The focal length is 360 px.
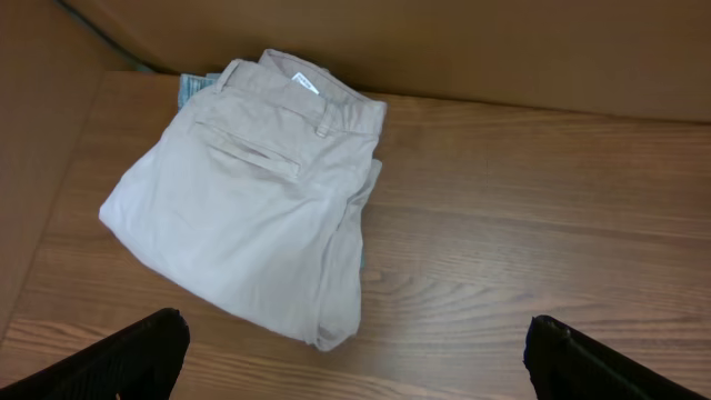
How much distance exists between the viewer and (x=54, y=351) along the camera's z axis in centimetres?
45.0

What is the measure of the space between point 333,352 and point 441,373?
0.422 feet

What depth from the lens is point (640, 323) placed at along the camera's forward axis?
42.2 cm

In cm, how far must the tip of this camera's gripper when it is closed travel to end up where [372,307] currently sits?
36.3

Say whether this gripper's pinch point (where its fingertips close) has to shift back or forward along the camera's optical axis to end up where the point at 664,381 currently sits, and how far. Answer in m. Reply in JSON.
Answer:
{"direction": "back", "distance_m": 0.034}

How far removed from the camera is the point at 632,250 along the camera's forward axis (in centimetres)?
44.5

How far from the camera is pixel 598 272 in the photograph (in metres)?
0.44

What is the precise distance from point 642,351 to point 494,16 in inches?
16.14

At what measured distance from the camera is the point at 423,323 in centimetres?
43.5

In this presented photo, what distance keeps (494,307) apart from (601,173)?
0.23 meters

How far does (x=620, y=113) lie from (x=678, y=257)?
0.20m

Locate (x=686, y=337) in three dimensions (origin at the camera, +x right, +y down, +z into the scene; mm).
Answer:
(382, 158, 415)

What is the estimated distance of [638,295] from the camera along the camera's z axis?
0.43m

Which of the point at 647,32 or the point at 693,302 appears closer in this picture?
the point at 647,32

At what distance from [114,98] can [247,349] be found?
430 millimetres

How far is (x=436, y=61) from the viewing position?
0.43 meters

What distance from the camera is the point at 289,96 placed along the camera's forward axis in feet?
1.43

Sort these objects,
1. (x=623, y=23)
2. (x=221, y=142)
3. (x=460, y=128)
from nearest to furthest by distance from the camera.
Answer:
1. (x=623, y=23)
2. (x=221, y=142)
3. (x=460, y=128)

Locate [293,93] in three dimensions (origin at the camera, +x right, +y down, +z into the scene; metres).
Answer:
(-0.077, -0.130, 0.438)

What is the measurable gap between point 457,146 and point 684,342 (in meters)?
0.35

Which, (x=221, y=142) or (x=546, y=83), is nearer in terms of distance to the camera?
(x=221, y=142)

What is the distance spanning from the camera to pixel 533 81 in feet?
1.44

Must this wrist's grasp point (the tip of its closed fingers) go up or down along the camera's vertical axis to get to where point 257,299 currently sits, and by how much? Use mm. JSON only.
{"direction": "down", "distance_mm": 76}

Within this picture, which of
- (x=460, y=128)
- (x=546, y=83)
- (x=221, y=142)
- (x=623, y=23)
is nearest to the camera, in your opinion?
(x=623, y=23)

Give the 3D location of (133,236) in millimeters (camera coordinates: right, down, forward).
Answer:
(-254, 40, 408)

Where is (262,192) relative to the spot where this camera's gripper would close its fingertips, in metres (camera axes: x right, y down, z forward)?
(-0.102, -0.043, 0.301)

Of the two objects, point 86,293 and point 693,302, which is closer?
point 693,302
